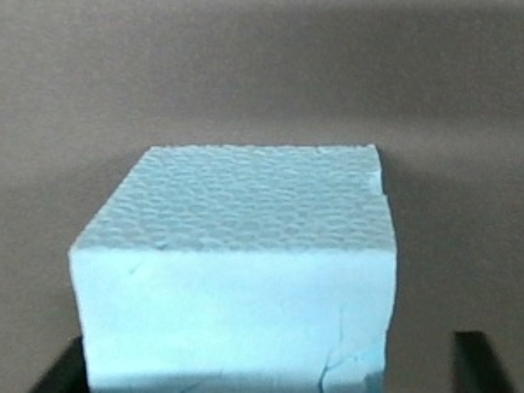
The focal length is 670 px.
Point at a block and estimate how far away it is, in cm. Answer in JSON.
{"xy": [235, 271], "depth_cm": 11.3}
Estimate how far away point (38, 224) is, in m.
0.17
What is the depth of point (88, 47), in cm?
16.1
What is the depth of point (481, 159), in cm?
16.8
